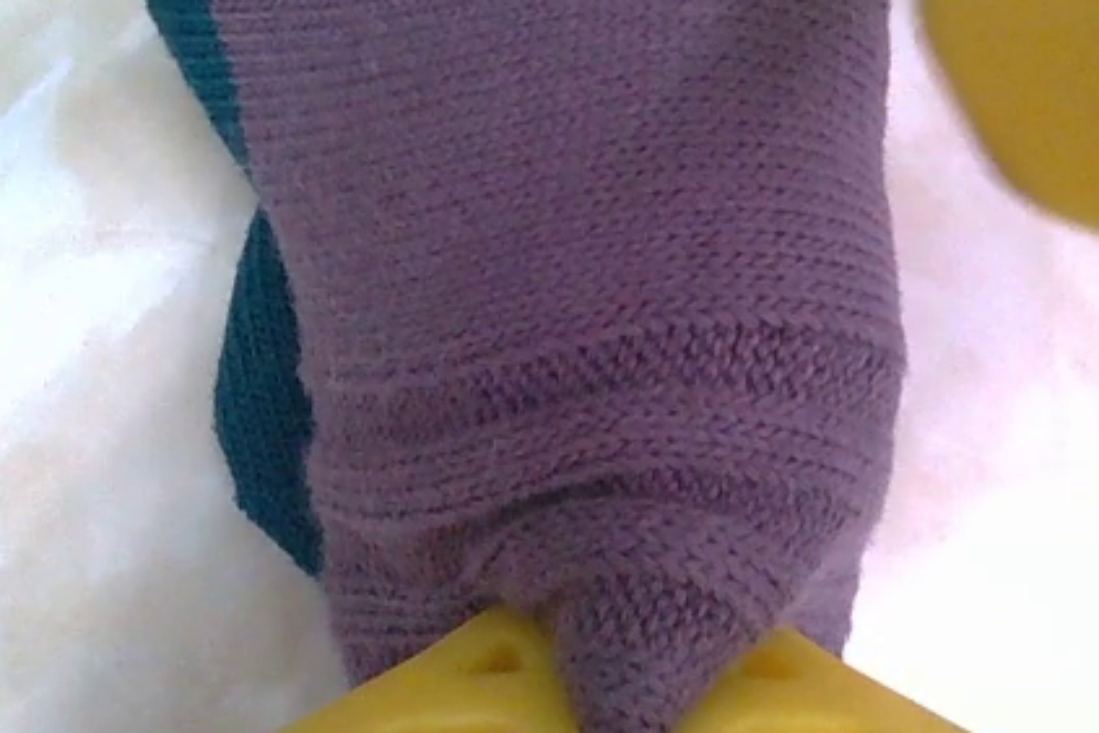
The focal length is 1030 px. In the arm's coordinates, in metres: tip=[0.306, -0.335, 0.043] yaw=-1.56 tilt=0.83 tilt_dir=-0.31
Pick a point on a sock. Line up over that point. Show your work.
Sock: pixel (562, 123)
Where the gripper would land: (541, 668)
Error right in the image: about -0.012 m, ignoring height (the point only appears right of the landing spot because of the viewpoint)
Error up in the image: about 0.046 m
Image right, in the arm's axes = (cos(yaw), sin(yaw)) = (cos(-1.56), sin(-1.56)) = (0.011, -1.000)
Image up, in the arm's axes = (-sin(yaw), cos(yaw)) = (1.000, 0.011)
Move = error right * image right + error up * image up = -0.012 * (0.011, -1.000) + 0.046 * (1.000, 0.011) = (0.046, 0.013) m
Goal = tip + move = (0.306, -0.335) + (0.046, 0.013) = (0.352, -0.322) m
Distance to move = sqrt(0.046^2 + 0.013^2) = 0.048 m
Lined up already (within 0.02 m)? 0.048 >= 0.02, so no
